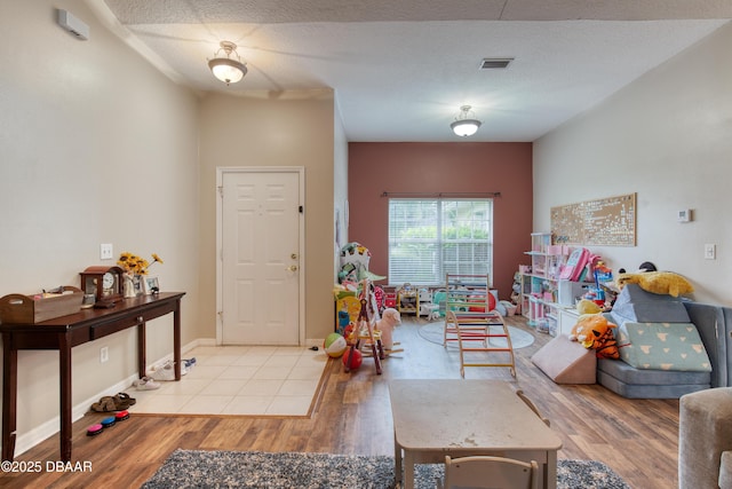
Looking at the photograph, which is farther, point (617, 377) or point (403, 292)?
point (403, 292)

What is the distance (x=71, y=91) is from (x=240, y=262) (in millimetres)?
2116

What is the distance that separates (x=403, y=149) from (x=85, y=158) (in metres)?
4.44

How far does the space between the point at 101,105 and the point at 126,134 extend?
0.94 ft

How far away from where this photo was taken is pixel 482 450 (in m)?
1.13

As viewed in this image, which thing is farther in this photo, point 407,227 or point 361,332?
point 407,227

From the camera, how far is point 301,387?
110 inches

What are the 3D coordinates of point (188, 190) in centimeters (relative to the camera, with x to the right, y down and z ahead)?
(-195, -59, 369)

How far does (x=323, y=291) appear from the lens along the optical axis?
3.88 m

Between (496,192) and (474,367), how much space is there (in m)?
3.51

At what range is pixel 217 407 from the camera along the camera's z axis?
247 centimetres

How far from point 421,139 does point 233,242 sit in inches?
137

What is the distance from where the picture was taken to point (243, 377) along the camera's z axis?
9.86 ft

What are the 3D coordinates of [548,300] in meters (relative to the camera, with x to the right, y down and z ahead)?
(2.53, 0.78, 4.67)

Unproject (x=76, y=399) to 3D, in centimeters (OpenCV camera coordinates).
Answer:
(-198, 106, 230)

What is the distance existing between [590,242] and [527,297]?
1.39 m

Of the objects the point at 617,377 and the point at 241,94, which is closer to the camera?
the point at 617,377

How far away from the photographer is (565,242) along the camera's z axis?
4836 mm

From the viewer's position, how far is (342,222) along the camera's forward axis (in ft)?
16.1

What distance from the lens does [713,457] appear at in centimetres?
135

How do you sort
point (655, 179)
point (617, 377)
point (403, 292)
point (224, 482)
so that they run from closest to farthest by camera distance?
point (224, 482)
point (617, 377)
point (655, 179)
point (403, 292)

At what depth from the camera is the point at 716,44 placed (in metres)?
2.69

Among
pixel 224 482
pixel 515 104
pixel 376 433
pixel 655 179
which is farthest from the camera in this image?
pixel 515 104
